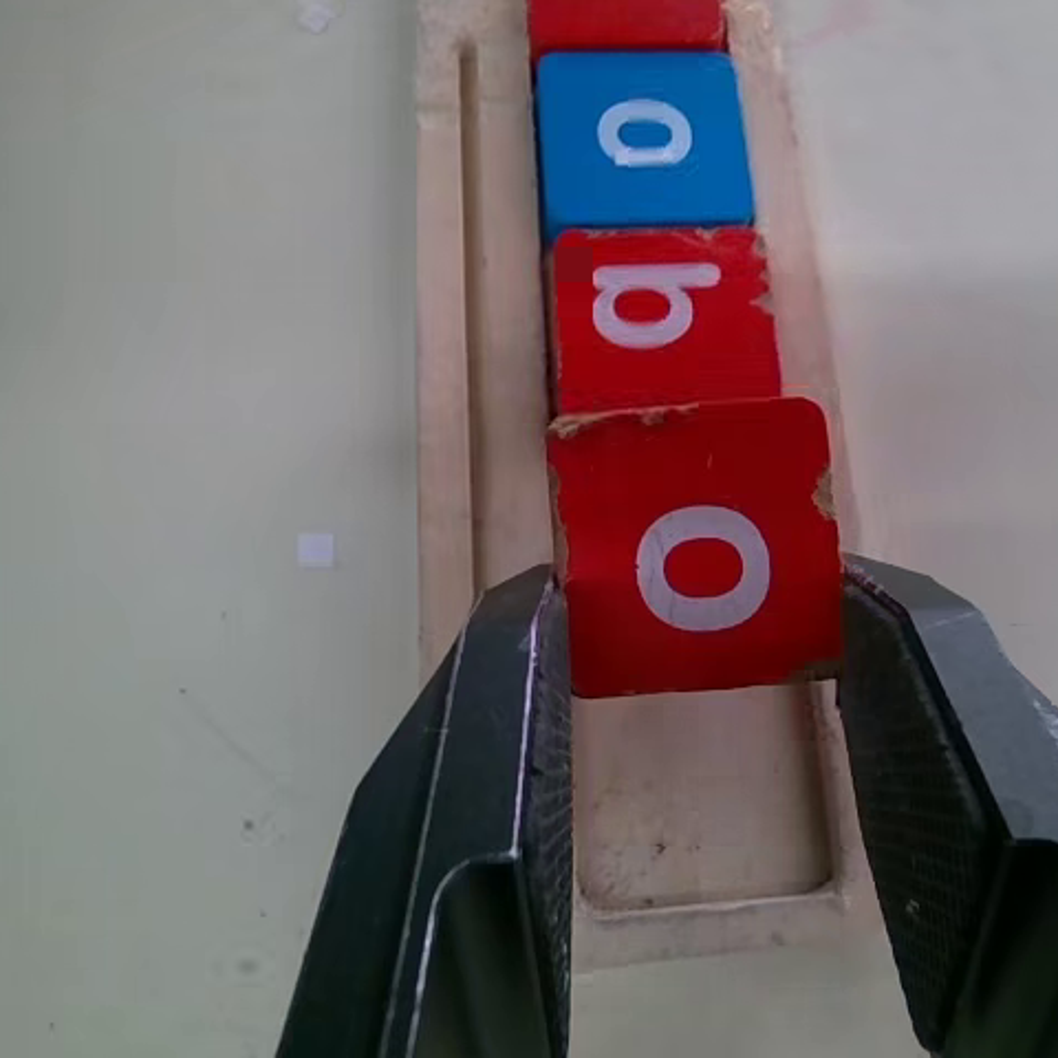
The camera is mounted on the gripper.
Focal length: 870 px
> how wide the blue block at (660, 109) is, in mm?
32 mm
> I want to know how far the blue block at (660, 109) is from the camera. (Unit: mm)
136 mm
